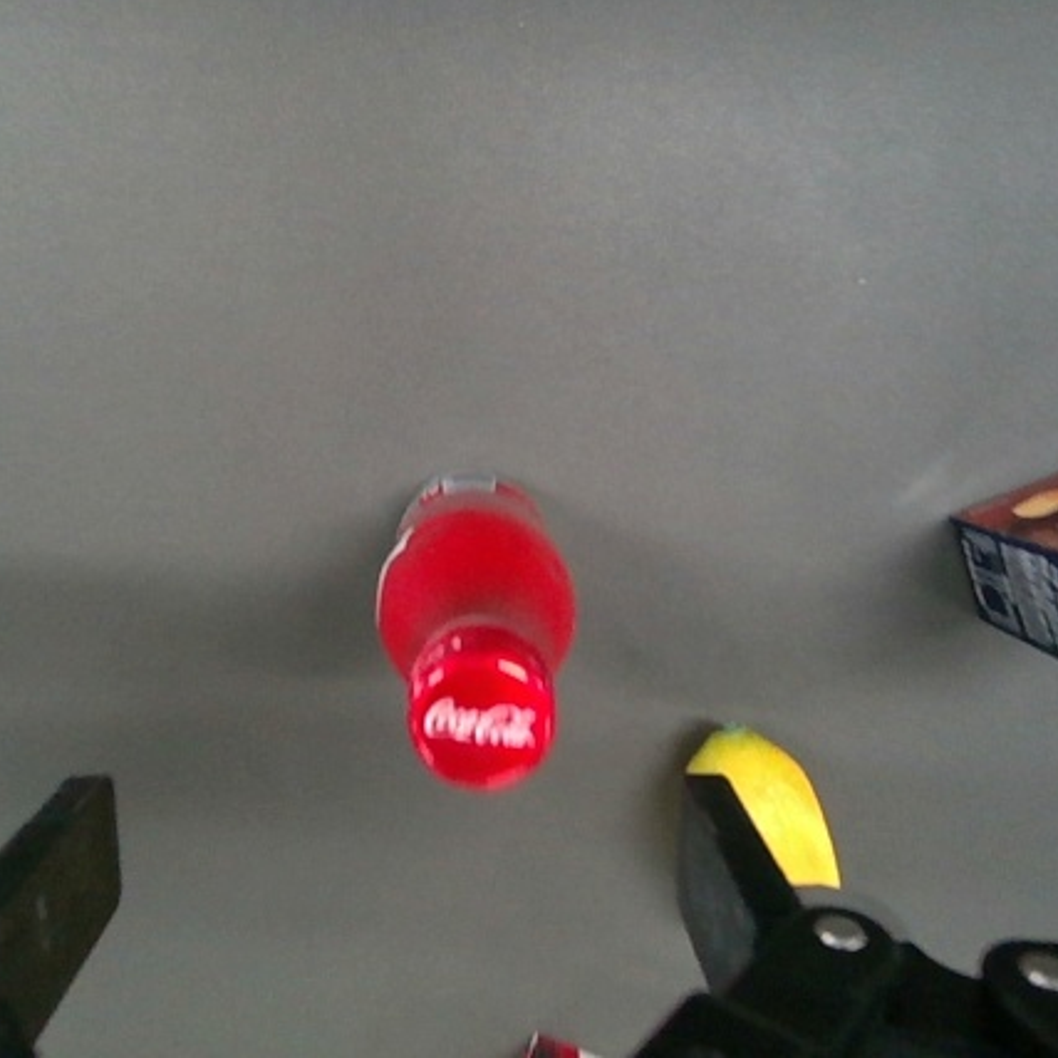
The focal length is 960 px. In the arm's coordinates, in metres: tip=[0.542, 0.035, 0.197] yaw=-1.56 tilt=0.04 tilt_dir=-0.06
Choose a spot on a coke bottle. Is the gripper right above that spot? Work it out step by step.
Coke bottle: at (476, 618)
Going straight down, the gripper lands at: (395, 742)
Offset right in the picture ≈ 0.016 m
Offset up in the picture ≈ 0.018 m
Picture right, in the arm's axes = (cos(yaw), sin(yaw)) = (cos(-1.56), sin(-1.56)) = (0.011, -1.000)
Picture up, in the arm's axes = (-sin(yaw), cos(yaw)) = (1.000, 0.011)
Move = offset right × picture right + offset up × picture up = 0.016 × (0.011, -1.000) + 0.018 × (1.000, 0.011) = (0.018, -0.016) m
Target = tip + move = (0.542, 0.035) + (0.018, -0.016) = (0.560, 0.019) m
Length of the move = √(0.018² + (-0.016)²) = 0.024 m
Lined up (within 0.02 m)? 0.024 ≥ 0.02, so no
